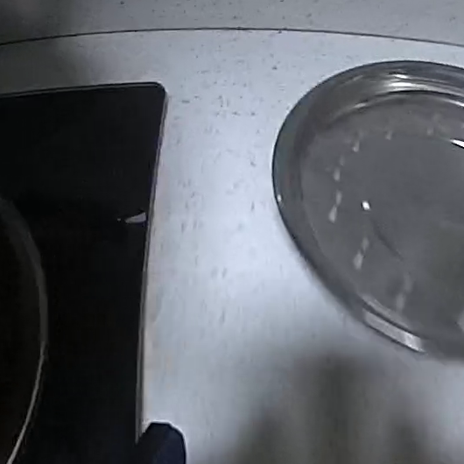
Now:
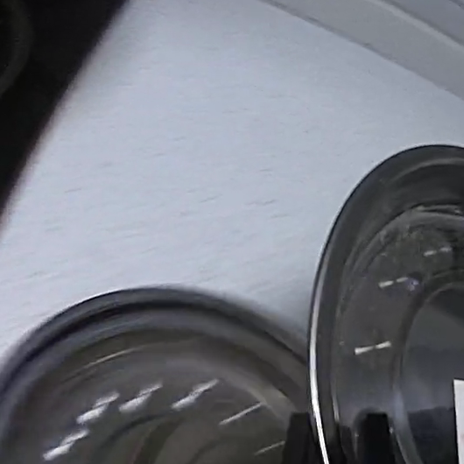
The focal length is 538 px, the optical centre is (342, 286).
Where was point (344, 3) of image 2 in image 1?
[453, 6]
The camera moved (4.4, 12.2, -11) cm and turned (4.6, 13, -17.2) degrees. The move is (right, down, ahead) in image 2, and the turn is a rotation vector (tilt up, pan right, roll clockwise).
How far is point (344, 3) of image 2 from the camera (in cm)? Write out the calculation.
Match in image 1: (453, 6)
Lens distortion: too large to triangulate
Depth by eye ≈ 44.0 cm
